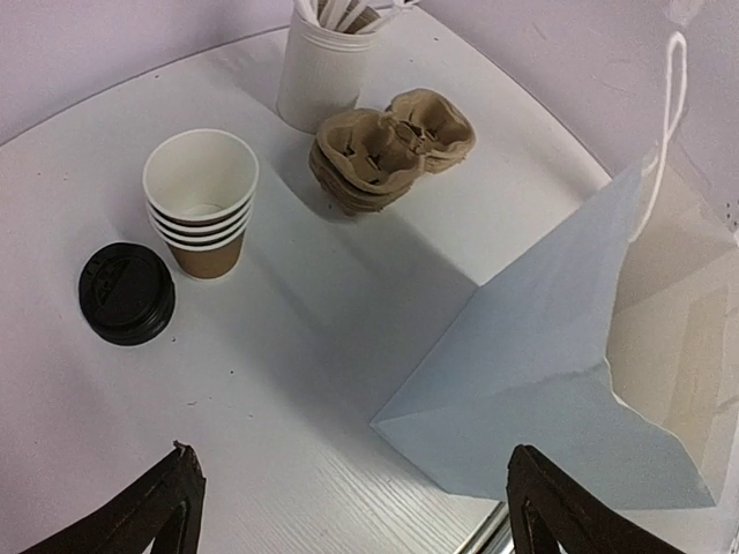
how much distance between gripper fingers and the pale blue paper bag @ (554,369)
0.090 meters, roughly.

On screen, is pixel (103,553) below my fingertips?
Yes.

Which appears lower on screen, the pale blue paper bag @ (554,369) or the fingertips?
The fingertips are lower in the photo.

